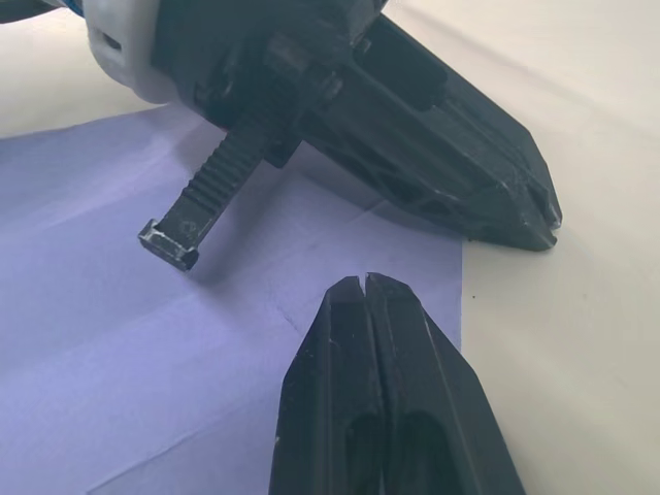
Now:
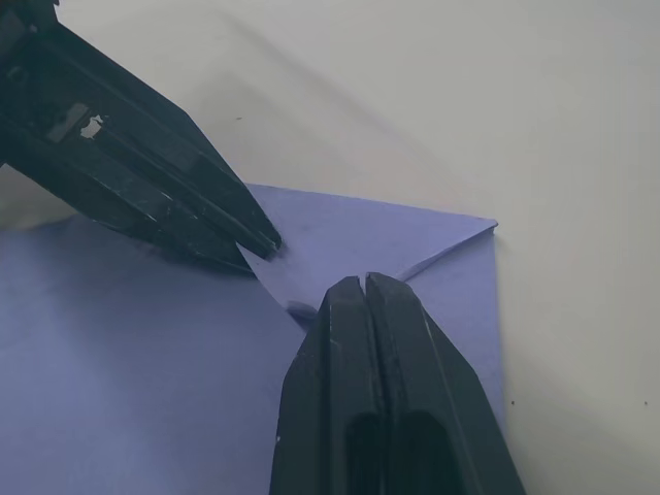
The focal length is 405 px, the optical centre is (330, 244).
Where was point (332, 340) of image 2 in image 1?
on the gripper
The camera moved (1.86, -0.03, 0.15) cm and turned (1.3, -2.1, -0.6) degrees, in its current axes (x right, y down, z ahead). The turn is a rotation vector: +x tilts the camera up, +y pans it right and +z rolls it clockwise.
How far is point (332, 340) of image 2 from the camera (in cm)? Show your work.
Match in image 1: it moves with the camera, so can't triangulate
Depth ≈ 6.7 cm
